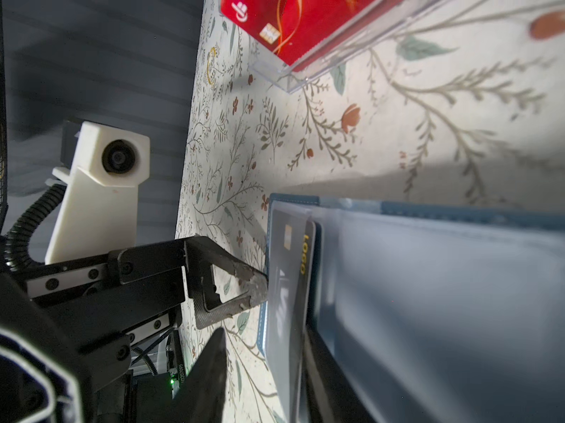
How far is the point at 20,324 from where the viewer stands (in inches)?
2.90

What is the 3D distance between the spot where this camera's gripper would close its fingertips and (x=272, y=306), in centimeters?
4.2

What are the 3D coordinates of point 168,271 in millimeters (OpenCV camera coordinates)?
(-85, 42, 172)

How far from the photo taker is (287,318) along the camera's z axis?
117 millimetres

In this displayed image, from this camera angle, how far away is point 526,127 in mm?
65

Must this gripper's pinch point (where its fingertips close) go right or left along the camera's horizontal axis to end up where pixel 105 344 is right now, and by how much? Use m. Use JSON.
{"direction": "left", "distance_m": 0.092}

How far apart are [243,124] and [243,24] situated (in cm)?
11.0

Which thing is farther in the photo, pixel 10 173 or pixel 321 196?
pixel 10 173

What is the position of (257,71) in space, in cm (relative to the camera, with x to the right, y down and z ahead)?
(-2.3, -11.7, 20.8)

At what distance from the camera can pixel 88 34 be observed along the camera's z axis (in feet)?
1.345

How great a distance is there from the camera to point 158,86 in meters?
0.490

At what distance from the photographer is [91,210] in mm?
131

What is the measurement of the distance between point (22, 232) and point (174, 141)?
0.458 m

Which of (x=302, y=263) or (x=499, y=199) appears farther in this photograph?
(x=302, y=263)

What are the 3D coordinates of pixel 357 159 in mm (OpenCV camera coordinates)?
(33, -22, 110)

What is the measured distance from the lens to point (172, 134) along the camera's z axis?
53.2cm

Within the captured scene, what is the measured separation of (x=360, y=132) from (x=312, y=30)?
52 mm

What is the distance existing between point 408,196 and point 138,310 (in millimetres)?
167

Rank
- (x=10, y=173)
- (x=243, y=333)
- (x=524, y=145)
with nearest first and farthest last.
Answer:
(x=524, y=145) → (x=243, y=333) → (x=10, y=173)

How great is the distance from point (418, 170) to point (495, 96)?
0.086 feet

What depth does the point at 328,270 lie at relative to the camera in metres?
0.100

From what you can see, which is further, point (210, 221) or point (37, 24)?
point (37, 24)

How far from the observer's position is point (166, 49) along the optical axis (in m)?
0.477

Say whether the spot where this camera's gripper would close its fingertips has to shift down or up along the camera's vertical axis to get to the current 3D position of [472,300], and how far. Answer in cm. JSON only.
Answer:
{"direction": "up", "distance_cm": 2.7}

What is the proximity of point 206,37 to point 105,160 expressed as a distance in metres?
0.381

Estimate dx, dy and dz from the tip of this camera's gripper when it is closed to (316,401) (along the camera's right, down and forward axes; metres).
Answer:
(0.018, 0.006, -0.020)

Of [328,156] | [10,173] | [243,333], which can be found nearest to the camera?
[328,156]
